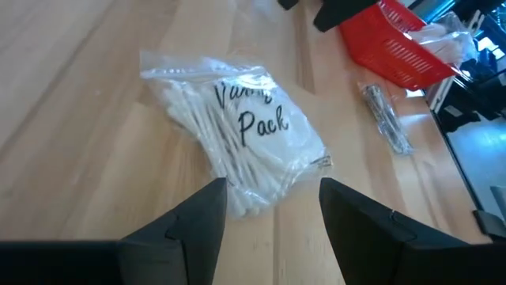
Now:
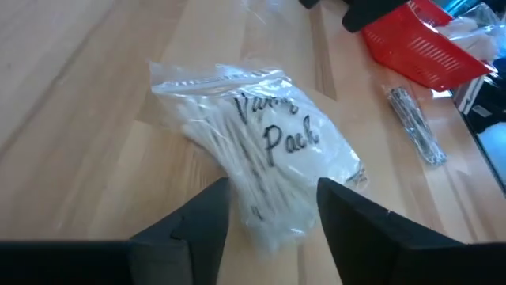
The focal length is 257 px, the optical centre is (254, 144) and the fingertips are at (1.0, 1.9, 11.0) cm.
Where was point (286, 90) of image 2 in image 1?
[264, 84]
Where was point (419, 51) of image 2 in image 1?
[392, 52]
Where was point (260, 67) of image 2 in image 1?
[243, 63]
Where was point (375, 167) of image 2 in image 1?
[345, 155]
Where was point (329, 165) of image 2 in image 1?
[296, 149]
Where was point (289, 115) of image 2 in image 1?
[263, 104]
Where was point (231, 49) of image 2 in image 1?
[218, 44]
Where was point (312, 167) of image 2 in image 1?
[280, 149]
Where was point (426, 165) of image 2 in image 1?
[394, 154]
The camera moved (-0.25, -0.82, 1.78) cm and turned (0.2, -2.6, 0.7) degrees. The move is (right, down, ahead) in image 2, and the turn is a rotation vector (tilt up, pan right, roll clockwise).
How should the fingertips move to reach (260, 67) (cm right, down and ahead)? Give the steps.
In image 1: (243, 63)
Lens distortion: small
With the camera's turn undone = (243, 63) rotated by (-0.2, 2.6, -0.7) degrees = (254, 64)
Disparity in x = 254 - 260 = -6 px, too small to triangulate
Depth by eye ≈ 15.9 cm
Right of the camera = (x - centre x) × depth / focal length = (260 - 254) × 15.9 / 257 = 0.4 cm
Down from the camera = (y - centre y) × depth / focal length = (67 - 144) × 15.9 / 257 = -4.8 cm
Offset = (right, down, depth) - fingertips = (0.4, -4.8, 15.9) - (1.0, 1.9, 11.0) = (-0.6, -6.7, 4.9) cm
Between the fingers? no
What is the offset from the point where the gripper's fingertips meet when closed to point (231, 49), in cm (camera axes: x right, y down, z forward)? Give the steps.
In image 1: (218, 44)
Lens distortion: small
With the camera's turn undone = (218, 44) rotated by (-0.2, 2.6, -0.7) degrees = (229, 46)
Disparity in y = 46 - 49 = -3 px, too small to triangulate
Depth by eye ≈ 15.4 cm
Right of the camera = (x - centre x) × depth / focal length = (231 - 254) × 15.4 / 257 = -1.4 cm
Down from the camera = (y - centre y) × depth / focal length = (49 - 144) × 15.4 / 257 = -5.7 cm
Offset = (right, down, depth) - fingertips = (-1.4, -5.7, 15.4) - (1.0, 1.9, 11.0) = (-2.4, -7.6, 4.4) cm
Between the fingers? no
